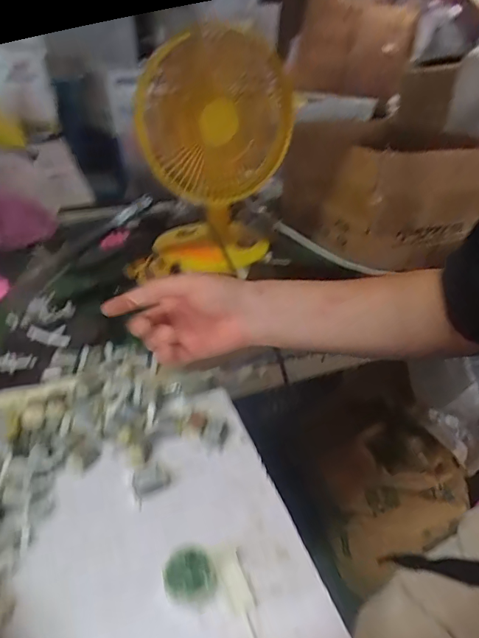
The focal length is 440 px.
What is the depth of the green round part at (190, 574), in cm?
29.8
